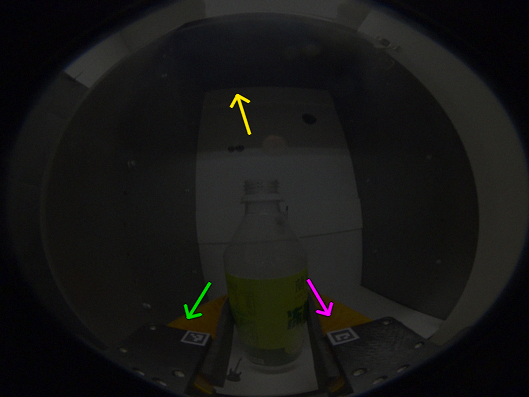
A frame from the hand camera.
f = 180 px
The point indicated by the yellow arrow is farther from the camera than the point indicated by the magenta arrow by 33.1 centimeters.
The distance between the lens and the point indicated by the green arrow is 8.4 centimeters.
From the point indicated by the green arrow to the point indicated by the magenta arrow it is 9.2 centimeters.
